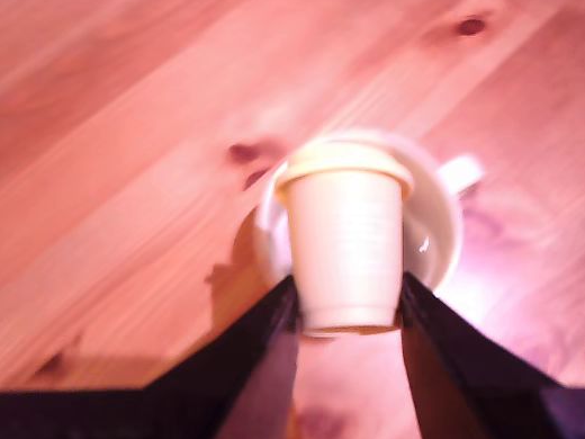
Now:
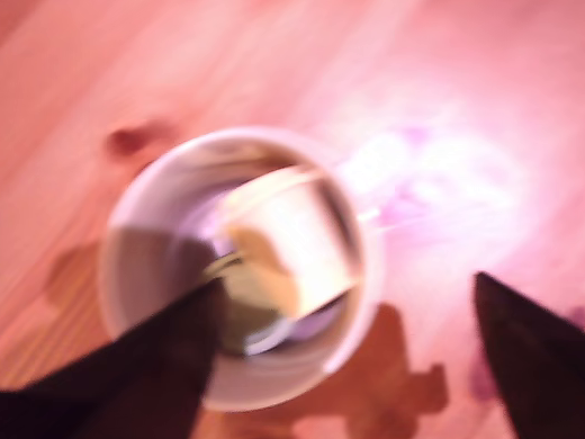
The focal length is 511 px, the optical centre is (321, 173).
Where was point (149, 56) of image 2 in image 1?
[267, 95]
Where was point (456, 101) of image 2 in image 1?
[502, 161]
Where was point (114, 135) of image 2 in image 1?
[233, 147]
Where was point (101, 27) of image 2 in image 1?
[235, 69]
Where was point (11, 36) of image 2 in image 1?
[165, 65]
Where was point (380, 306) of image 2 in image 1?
hidden
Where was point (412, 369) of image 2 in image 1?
hidden
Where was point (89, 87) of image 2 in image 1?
[218, 110]
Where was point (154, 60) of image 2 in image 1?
[271, 98]
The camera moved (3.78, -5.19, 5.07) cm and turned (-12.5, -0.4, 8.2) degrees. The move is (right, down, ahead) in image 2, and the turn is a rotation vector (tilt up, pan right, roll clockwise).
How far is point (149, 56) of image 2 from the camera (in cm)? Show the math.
In image 1: (267, 95)
Lens distortion: small
Corrected for the turn = (267, 95) rotated by (12.5, 0.4, -8.2) degrees = (248, -15)
Disparity in x = 248 - 149 = 99 px
Pixels from centre = 248 - 321 = -73 px
Depth = (focal length * move right - pixels from centre * move ahead) / disparity = (511 * 3.78 - (-73) * 5.07) / 99 = (1931.58 - (-370.11)) / 99 = 2301.69 / 99 = 23.2 cm
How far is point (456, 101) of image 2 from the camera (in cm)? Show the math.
In image 1: (502, 161)
Lens distortion: small
Corrected for the turn = (502, 161) rotated by (12.5, 0.4, -8.2) degrees = (501, 20)
Disparity in y = 20 - 101 = -81 px
Pixels from centre = 20 - 173 = -153 px
Depth = (focal length * move down - pixels from centre * move ahead) / disparity = (511 * (-5.19) - (-153) * 5.07) / (-81) = (-2652.09 - (-775.71)) / (-81) = -1876.38 / (-81) = 23.2 cm
